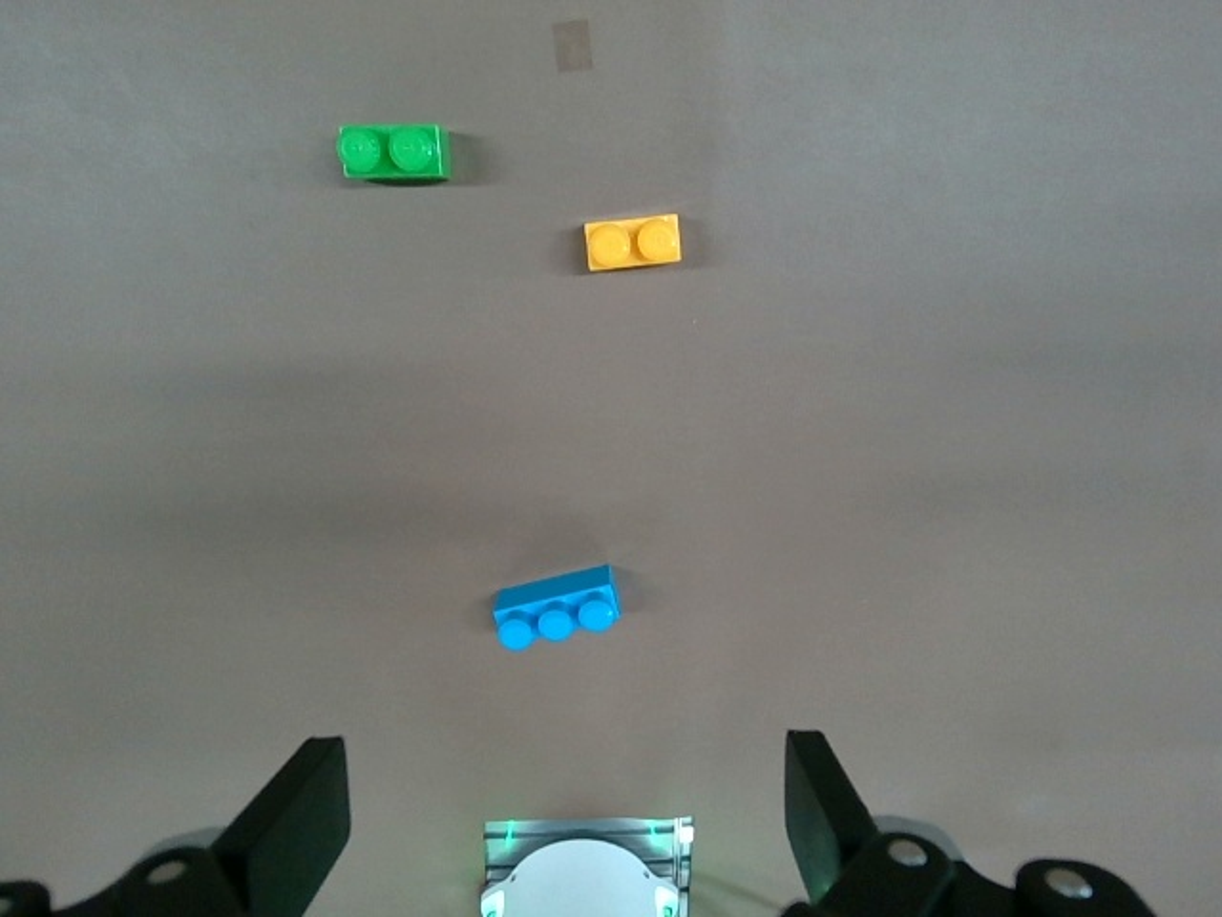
When a scanner sweeps this picture from top to bottom, does it reach the green brick located at 375,151 earlier than the blue brick located at 558,606? yes
With a dark bar growing down from the image's top, would the blue brick located at 558,606 stay uncovered longer than the green brick located at 375,151? yes
Sweeping the green brick located at 375,151 farther from the yellow block located at 646,239: fingers go on which side of the green brick located at 375,151, right or left, in the camera view? right
If the yellow block located at 646,239 and the green brick located at 375,151 traded places in a tray, with the green brick located at 375,151 moving to where the yellow block located at 646,239 is, which way in the image would the green brick located at 375,151 move, right or left? right
